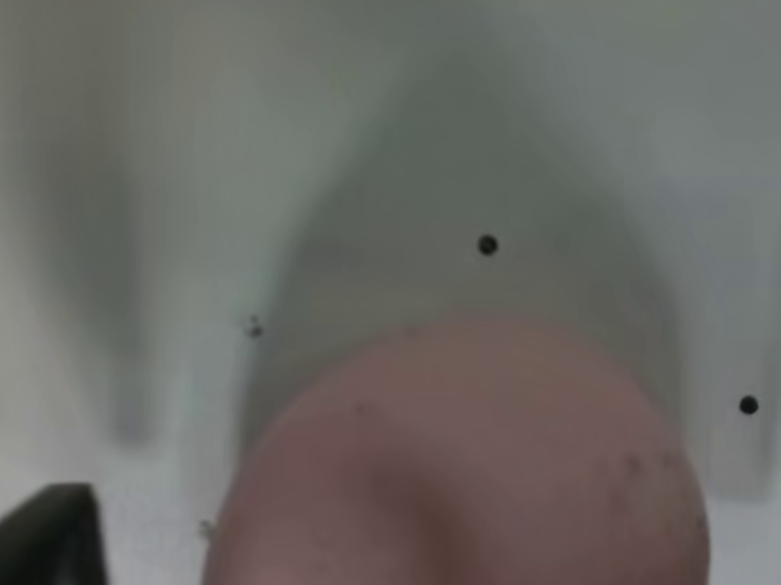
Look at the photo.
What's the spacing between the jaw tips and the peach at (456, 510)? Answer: Distance is 1.3 centimeters.
